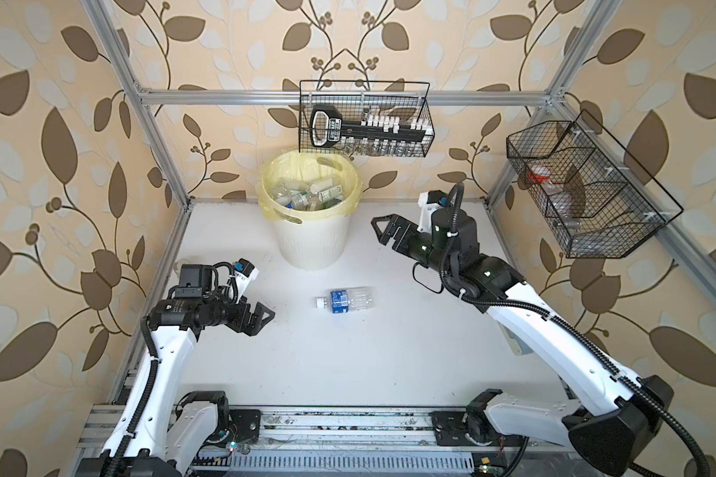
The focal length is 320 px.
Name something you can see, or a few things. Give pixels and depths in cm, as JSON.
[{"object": "clear bottle green neck band", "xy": [335, 193], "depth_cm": 95.7}, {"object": "white ribbed trash bin", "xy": [313, 244], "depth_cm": 91.9}, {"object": "red cap item in basket", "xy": [540, 174], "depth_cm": 81.7}, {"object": "yellow plastic bin liner", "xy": [307, 165], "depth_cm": 99.4}, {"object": "black white tool in basket", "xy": [328, 128], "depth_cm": 84.8}]
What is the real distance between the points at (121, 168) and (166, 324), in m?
0.582
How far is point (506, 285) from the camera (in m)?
0.496
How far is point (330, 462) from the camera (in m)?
0.714
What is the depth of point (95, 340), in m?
0.787
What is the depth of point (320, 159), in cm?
97.3
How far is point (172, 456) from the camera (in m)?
0.476
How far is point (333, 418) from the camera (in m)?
0.766
